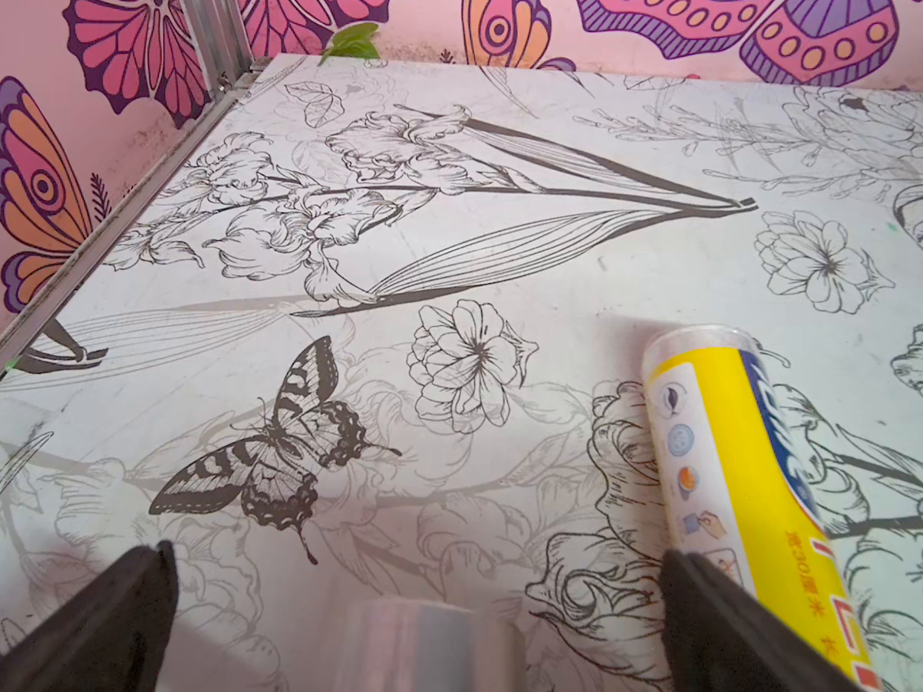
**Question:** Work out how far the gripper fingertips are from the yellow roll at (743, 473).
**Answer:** ~10.6 cm.

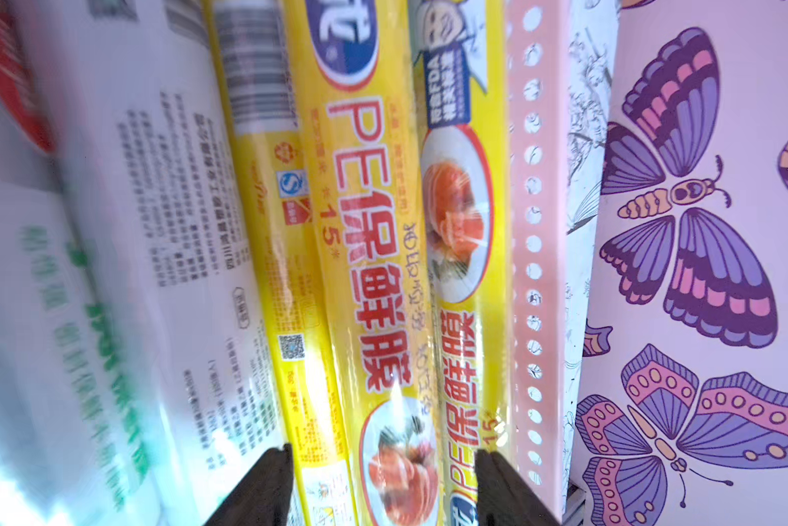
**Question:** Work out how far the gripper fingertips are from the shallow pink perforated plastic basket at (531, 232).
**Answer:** ~11.9 cm.

